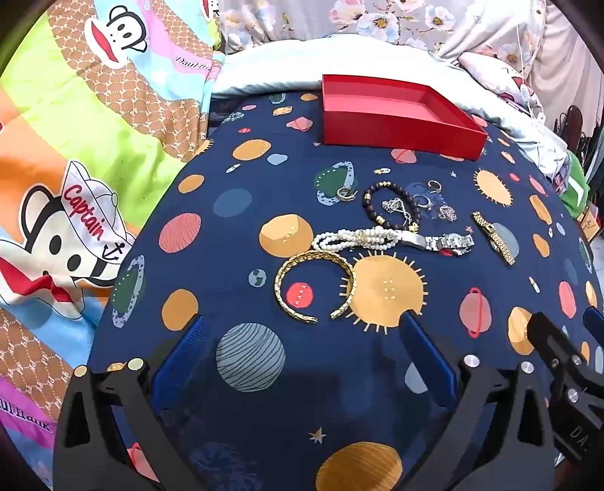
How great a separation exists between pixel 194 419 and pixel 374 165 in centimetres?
30.2

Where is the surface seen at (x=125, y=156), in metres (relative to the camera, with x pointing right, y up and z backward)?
(-0.261, 0.132, -0.252)

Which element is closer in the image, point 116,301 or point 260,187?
point 116,301

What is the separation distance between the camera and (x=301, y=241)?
194 mm

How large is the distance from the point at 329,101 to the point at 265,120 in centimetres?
14.0

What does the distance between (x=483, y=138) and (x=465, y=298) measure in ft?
0.804

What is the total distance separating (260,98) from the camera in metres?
0.430

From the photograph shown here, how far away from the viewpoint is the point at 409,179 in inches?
9.39

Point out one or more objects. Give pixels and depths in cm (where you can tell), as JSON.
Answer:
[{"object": "empty red box", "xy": [396, 113]}, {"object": "white pillow", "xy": [302, 68], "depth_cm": 46.6}, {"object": "gold cuff bangle", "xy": [315, 286]}, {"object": "pearl bracelet", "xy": [355, 238]}, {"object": "gold watch", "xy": [493, 235], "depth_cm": 18.0}, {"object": "navy planet-print cloth", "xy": [264, 211], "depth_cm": 21.7}]

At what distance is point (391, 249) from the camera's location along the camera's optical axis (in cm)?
18.5

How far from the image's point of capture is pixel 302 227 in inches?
8.00

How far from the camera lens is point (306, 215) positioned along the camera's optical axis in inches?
8.32

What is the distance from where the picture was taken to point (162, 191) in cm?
31.2

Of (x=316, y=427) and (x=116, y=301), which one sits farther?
(x=116, y=301)

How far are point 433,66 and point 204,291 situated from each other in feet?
3.980

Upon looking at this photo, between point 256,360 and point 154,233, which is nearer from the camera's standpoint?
point 256,360

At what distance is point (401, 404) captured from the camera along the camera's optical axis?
0.114 meters

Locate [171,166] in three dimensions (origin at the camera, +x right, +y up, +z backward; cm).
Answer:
(-21.9, 13.3, -33.1)
